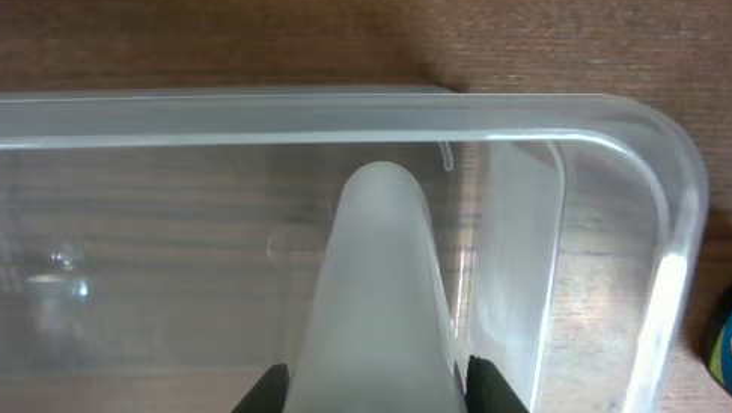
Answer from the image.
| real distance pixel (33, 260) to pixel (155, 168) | 6.2 cm |
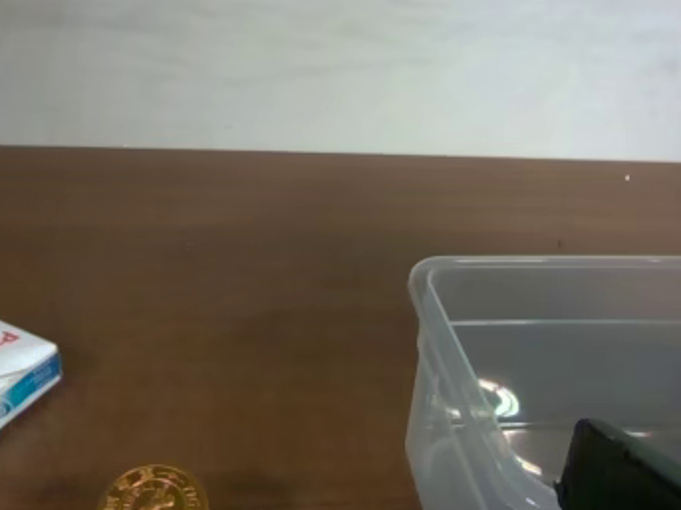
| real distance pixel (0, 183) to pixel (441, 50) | 42.0 cm |
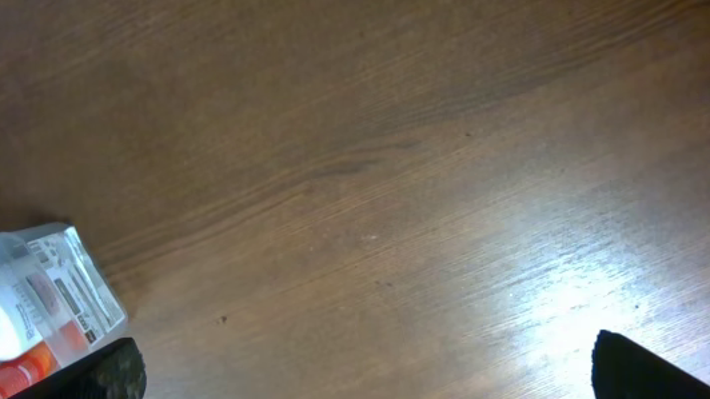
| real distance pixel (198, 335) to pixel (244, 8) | 29.0 cm |
